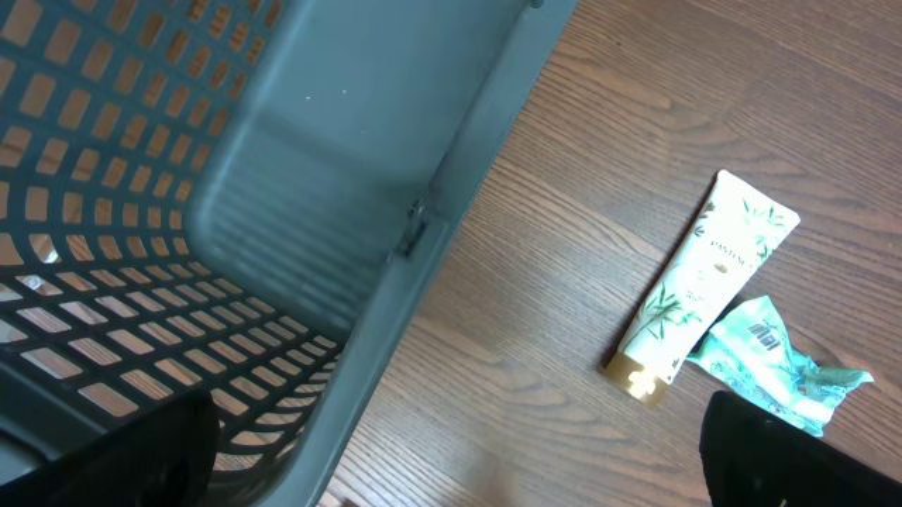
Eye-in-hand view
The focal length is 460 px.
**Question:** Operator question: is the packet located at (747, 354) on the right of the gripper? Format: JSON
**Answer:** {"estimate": true}

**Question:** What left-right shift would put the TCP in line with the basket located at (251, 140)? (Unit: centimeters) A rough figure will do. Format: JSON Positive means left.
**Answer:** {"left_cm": 21}

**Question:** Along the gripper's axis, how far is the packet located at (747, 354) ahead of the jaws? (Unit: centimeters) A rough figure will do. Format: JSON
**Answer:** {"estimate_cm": 23}

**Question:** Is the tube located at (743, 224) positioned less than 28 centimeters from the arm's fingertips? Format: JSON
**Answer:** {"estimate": false}

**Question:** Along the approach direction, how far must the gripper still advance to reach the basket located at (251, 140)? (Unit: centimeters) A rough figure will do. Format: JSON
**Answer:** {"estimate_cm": 40}

